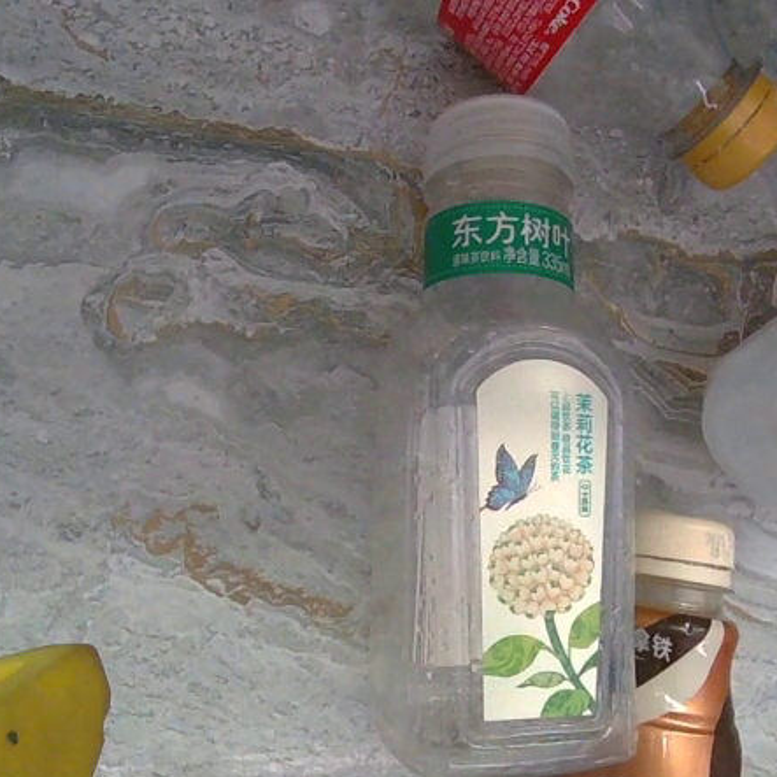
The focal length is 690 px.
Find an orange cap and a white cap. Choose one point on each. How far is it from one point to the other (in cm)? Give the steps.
Orange cap: at (748, 135), depth ~ 18.4 cm
White cap: at (681, 548), depth ~ 19.2 cm
Gap across the image ~ 11.3 cm
Depth gap = 19.2 - 18.4 = 0.8 cm
Total distance = sqrt(gap across the image**2 + depth gap**2) = sqrt(11.3**2 + 0.8**2) = 11.3 cm
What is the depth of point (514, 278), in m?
0.17
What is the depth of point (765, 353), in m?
0.18
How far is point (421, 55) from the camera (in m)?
0.21
